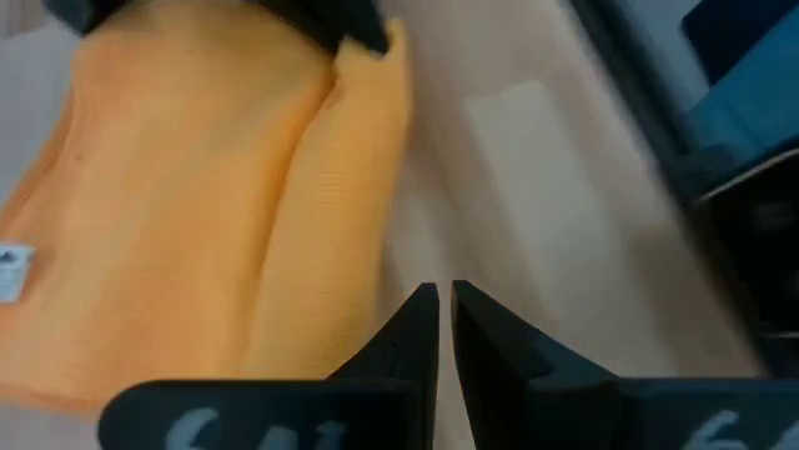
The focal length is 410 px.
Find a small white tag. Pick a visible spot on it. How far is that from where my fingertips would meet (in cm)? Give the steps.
Where the fingertips would meet: at (440, 300), depth ≈ 11.0 cm
Small white tag: at (15, 254), depth ≈ 12.6 cm
Forward = object depth − fingertip depth = 12.6 − 11.0 = 1.6 cm
Right of the fingertips ≈ -13.2 cm
Down from the fingertips ≈ -1.1 cm
Straight-line distance = √(forward² + right² + down²) = √(1.6² + (-13.2)² + (-1.1)²) = 13.3 cm
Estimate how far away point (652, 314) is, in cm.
13.7
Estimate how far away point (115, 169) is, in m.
0.135
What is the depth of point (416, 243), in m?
0.154
